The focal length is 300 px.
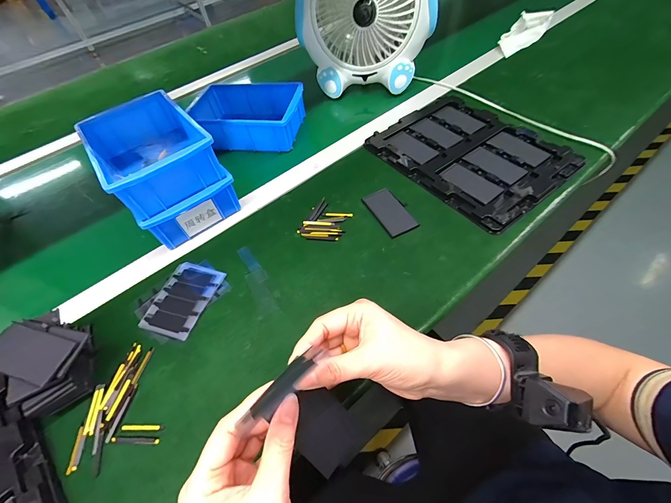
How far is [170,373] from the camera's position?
0.337 meters

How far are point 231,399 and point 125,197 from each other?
0.263 metres

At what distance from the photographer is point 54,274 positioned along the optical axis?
57.3 cm

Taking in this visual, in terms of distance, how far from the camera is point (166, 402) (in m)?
0.318

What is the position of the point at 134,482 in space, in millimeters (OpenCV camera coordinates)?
(-184, 212, 276)

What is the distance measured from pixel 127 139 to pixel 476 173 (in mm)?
568

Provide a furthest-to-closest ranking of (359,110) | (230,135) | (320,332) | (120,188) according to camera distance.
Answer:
1. (359,110)
2. (230,135)
3. (120,188)
4. (320,332)

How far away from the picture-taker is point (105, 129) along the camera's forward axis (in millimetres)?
466

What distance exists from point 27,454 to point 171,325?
16.3 cm

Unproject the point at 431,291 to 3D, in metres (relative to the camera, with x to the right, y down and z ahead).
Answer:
(0.117, 0.049, 0.366)

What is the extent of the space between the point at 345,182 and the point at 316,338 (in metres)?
0.321

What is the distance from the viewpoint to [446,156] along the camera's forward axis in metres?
0.511

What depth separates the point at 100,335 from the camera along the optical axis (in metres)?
0.373

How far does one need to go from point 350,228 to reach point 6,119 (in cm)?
92.4

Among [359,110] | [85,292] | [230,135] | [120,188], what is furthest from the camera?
[359,110]

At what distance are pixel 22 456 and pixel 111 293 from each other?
0.594 feet

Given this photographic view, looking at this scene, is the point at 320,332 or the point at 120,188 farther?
the point at 120,188

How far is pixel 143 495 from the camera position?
0.268m

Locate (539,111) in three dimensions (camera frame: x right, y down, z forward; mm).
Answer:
(540, -370, 796)

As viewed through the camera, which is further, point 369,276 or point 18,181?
point 18,181

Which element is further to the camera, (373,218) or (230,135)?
(230,135)

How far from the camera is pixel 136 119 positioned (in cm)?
48.4

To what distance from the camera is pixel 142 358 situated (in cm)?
34.9
